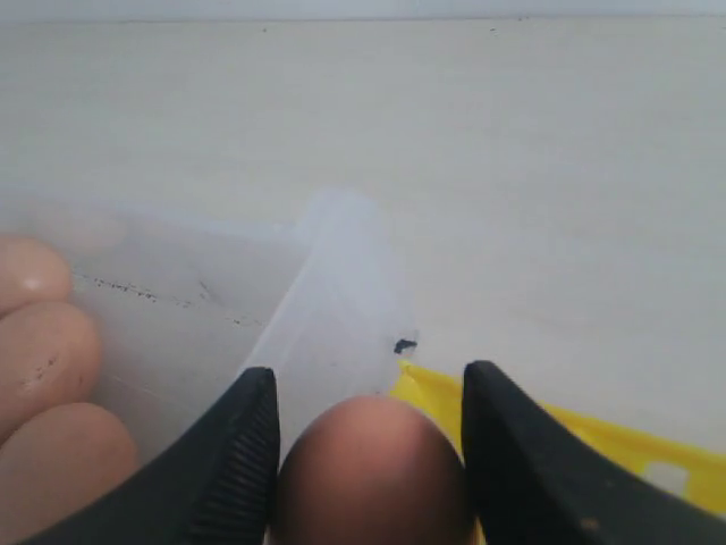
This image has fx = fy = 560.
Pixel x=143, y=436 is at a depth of 0.210 m.
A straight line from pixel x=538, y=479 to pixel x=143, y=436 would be 0.179 m long.
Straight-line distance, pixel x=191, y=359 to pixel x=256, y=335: 0.028 m.
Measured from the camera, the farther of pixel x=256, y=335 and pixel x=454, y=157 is pixel x=454, y=157.
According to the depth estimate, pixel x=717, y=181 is 0.225 m from the camera.
